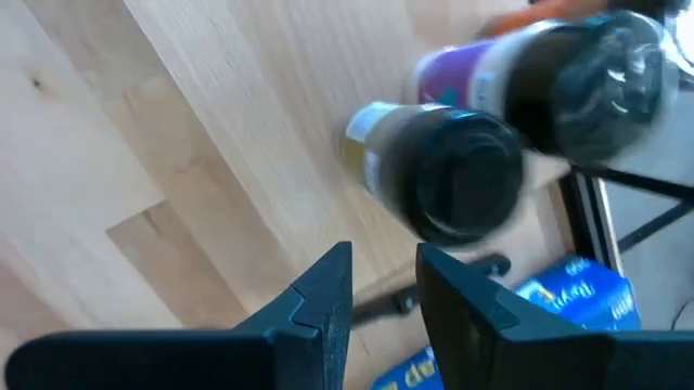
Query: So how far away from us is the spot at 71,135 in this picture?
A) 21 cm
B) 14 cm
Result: A
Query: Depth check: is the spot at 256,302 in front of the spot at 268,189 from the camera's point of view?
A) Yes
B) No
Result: B
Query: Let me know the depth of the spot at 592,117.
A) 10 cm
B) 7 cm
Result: A
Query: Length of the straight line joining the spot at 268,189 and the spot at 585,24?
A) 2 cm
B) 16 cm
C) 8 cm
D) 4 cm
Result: B
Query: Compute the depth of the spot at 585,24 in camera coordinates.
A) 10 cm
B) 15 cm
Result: A
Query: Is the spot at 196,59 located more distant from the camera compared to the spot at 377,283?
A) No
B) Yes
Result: A
